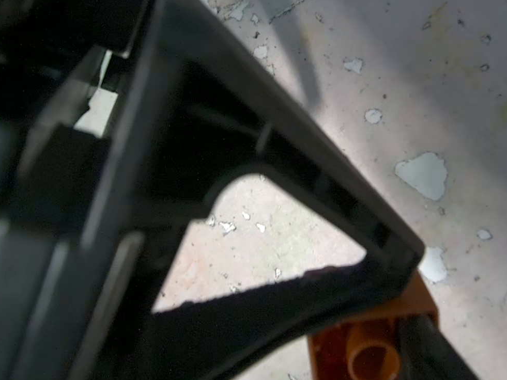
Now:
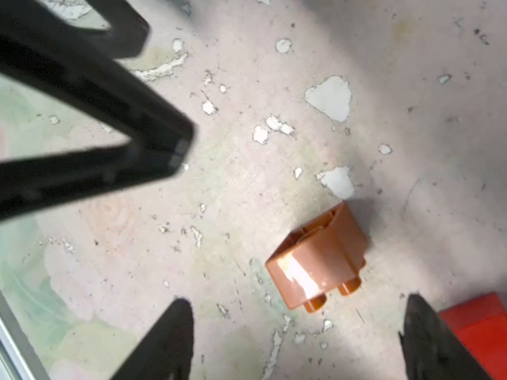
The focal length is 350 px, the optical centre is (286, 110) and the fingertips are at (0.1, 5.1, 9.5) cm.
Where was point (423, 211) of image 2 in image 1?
out of view
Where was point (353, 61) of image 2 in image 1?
[451, 139]
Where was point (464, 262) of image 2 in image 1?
out of view
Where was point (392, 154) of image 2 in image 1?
[492, 240]
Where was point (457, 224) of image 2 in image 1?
out of view
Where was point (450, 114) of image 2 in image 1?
out of view
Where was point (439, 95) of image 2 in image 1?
out of view
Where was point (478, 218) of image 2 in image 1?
out of view
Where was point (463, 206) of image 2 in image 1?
out of view
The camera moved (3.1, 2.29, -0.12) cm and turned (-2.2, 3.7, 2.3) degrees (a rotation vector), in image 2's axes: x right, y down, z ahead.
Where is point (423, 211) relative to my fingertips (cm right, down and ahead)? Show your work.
Match in image 1: out of view, so can't triangulate
Depth ≈ 14.7 cm
Right of the camera ≈ 5.8 cm
Down from the camera ≈ 4.0 cm
Offset = (right, down, depth) - fingertips = (5.8, 4.0, 14.7) - (0.1, 5.1, 9.5) = (5.7, -1.1, 5.2) cm
Would closing now pinch that exact spot? no
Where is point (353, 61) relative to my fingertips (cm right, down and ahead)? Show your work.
Match in image 1: (451, 139)
Lens distortion: small
With the camera's turn undone = (451, 139) rotated by (2.2, -3.7, -2.3) degrees = (425, 119)
Shift in x = 425 - 353 = 72 px
Pixels from centre = 425 - 286 = 139 px
Depth = (focal length × move right - pixels from centre × move ahead) / shift = (350 × 3.1 - 139 × (-0.12)) / 72 = (1085 - (-16.68)) / 72 = 1101.68 / 72 = 15.3 cm
Right of the camera ≈ 3.0 cm
Down from the camera ≈ -2.0 cm
Offset = (right, down, depth) - fingertips = (3.0, -2.0, 15.3) - (0.1, 5.1, 9.5) = (2.9, -7.1, 5.8) cm
Would closing now pinch that exact spot? no
